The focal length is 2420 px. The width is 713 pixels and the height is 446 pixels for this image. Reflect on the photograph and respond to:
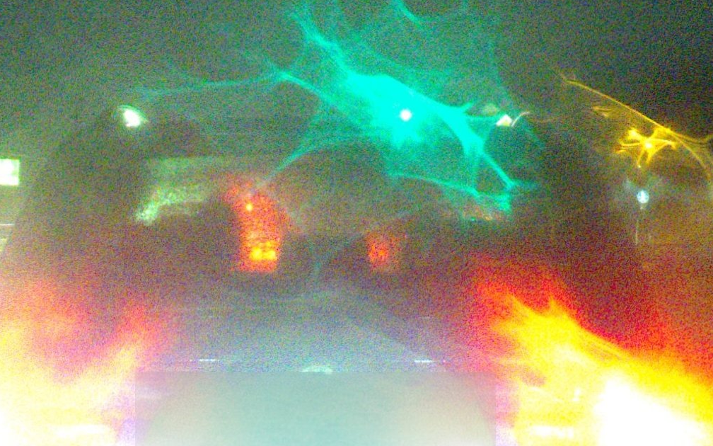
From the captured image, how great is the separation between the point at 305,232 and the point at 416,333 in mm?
335

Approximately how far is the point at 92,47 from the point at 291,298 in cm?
69

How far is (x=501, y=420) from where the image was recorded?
17.4 ft

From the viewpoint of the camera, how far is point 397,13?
210 inches

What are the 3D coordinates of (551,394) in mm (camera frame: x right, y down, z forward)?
(425, 373, 5285)

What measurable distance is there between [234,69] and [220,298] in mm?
512

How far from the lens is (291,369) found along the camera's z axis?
529 cm

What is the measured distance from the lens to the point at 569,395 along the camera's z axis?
5.28 m

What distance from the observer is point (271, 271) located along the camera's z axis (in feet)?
17.5

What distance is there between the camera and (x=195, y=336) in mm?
5305

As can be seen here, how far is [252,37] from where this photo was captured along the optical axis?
212 inches

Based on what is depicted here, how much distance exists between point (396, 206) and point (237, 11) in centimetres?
55

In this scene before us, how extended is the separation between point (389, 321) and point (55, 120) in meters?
0.86

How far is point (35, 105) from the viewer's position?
534cm

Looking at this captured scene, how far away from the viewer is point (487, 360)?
210 inches

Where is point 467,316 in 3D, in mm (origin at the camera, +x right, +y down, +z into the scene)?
(245, 204, 5321)

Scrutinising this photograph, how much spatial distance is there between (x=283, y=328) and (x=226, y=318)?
0.13 metres

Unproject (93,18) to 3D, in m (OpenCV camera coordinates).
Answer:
(-0.58, -0.45, 5.36)
